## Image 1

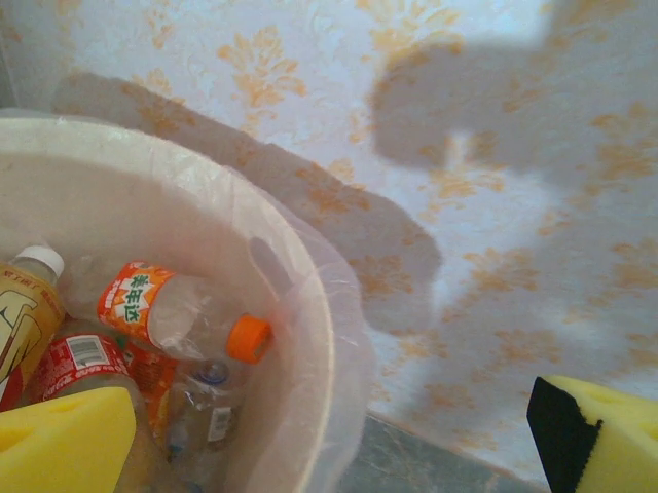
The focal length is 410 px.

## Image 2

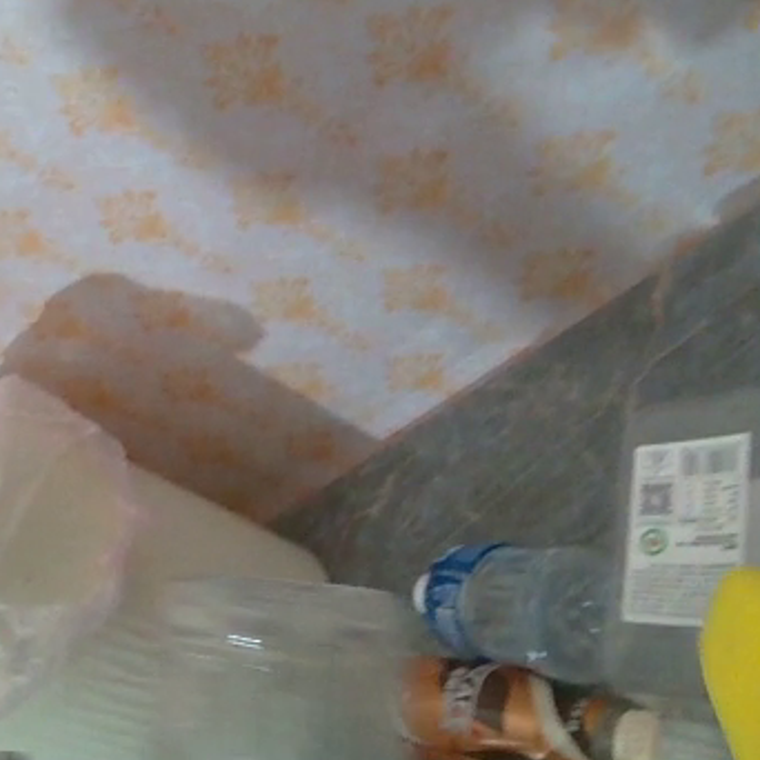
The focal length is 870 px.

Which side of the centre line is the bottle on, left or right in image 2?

right

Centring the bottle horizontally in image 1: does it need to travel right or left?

right

